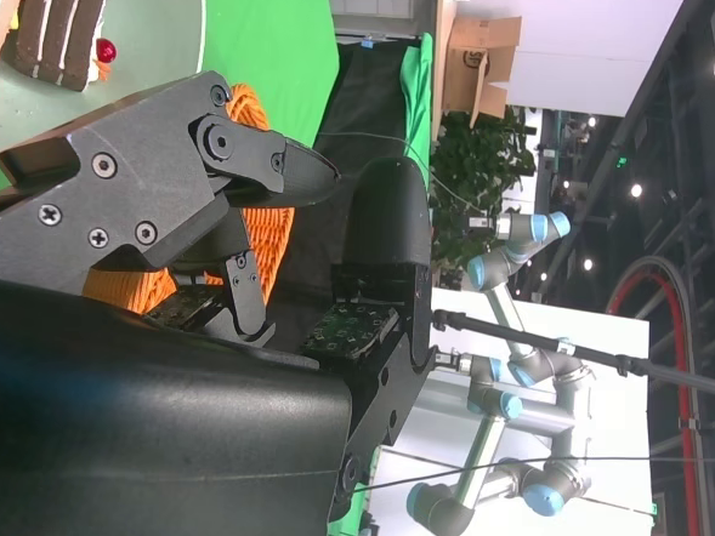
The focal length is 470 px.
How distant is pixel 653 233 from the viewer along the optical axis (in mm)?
4946

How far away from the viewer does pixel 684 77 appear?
457.5 cm

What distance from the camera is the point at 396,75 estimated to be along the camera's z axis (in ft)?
4.042

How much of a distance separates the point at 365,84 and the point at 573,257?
18.525ft

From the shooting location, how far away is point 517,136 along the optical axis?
4547 millimetres

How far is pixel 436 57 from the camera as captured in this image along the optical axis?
2018 millimetres

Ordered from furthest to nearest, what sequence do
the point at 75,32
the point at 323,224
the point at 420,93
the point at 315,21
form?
the point at 420,93 > the point at 323,224 > the point at 315,21 > the point at 75,32

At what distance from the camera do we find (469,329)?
2.983ft

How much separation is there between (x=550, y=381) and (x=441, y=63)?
1476 millimetres

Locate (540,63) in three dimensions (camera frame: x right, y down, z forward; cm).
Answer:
(96.3, -107.6, 246.1)

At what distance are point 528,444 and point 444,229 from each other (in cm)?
293.4

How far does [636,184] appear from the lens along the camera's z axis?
5.347 meters

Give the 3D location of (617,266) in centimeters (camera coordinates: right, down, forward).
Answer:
(320.7, -2.2, 575.9)

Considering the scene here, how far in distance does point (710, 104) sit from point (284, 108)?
4.775 metres

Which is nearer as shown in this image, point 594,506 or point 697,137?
point 594,506

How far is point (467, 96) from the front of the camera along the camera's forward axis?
236.9 centimetres

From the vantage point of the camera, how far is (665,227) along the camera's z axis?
4.712 m

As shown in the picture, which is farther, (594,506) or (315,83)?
(594,506)

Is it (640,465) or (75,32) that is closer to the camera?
(75,32)

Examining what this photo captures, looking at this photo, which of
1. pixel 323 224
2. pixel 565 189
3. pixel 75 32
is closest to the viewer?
pixel 75 32

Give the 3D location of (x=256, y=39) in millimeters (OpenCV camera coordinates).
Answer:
(-120, -272, 559)

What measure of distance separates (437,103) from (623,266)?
14.238 ft

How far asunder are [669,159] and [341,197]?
4.925 metres
